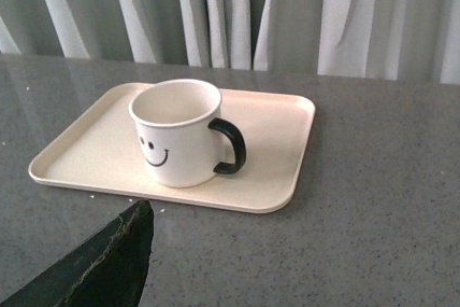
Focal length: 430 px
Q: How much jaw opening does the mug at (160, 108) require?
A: Approx. 9.2 centimeters.
